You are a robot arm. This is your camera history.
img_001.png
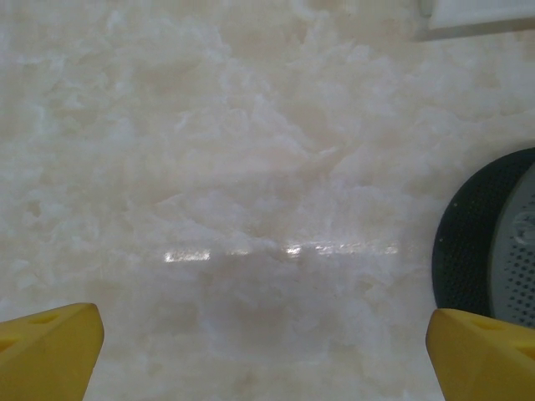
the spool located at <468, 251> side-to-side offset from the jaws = Right: 0.156 m
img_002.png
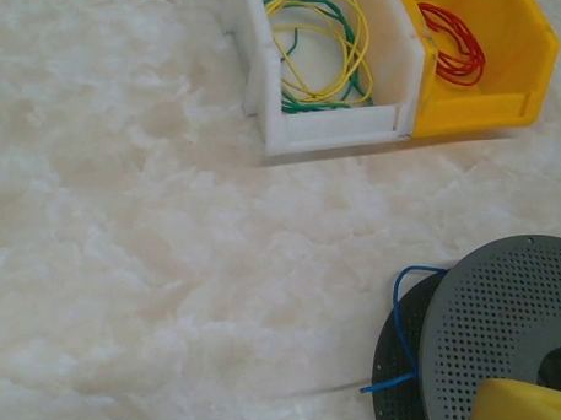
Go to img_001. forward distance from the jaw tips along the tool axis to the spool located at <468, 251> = 0.139 m
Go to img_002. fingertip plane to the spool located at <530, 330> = 0.161 m
